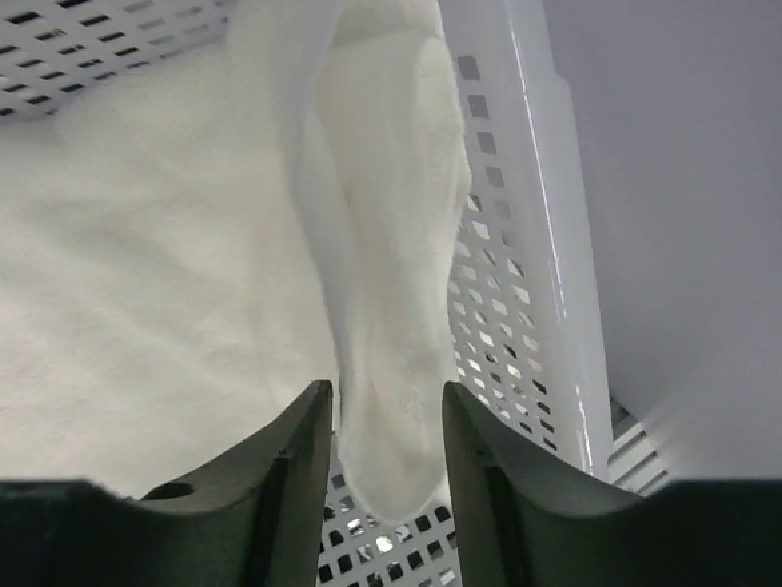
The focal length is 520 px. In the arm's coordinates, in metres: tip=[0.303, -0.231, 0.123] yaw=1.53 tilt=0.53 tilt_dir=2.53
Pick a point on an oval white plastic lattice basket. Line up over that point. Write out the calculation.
Oval white plastic lattice basket: at (522, 287)
Going straight down, the gripper lands at: (386, 393)
Offset right in the image ~ 0.052 m
Offset up in the image ~ 0.019 m
Image right, in the arm's axes = (cos(yaw), sin(yaw)) = (cos(1.53), sin(1.53)) = (0.041, 0.999)
Image up, in the arm's axes = (-sin(yaw), cos(yaw)) = (-0.999, 0.041)
Move = offset right * image right + offset up * image up = 0.052 * (0.041, 0.999) + 0.019 * (-0.999, 0.041) = (-0.017, 0.053) m
Goal = tip + move = (0.303, -0.231) + (-0.017, 0.053) = (0.286, -0.178) m
Length of the move = sqrt((-0.017)**2 + 0.053**2) = 0.056 m
Lined up before the move (within 0.02 m)? 0.056 >= 0.02, so no
